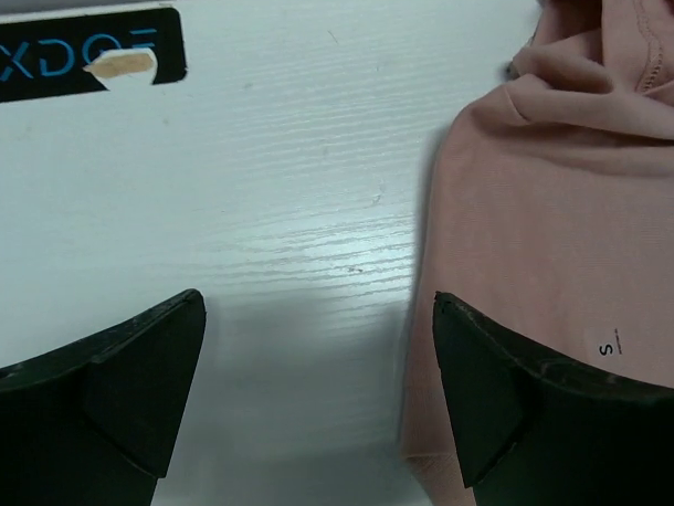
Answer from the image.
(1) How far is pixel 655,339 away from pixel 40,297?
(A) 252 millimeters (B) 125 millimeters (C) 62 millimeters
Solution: (A)
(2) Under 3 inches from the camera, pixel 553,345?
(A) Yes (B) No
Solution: (B)
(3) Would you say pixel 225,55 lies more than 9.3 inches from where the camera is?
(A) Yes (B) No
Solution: (B)
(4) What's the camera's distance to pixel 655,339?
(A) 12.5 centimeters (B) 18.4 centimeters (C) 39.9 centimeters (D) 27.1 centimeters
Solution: (B)
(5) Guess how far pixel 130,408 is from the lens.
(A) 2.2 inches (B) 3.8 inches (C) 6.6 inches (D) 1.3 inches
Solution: (B)
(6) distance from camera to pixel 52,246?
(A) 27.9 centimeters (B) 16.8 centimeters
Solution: (B)
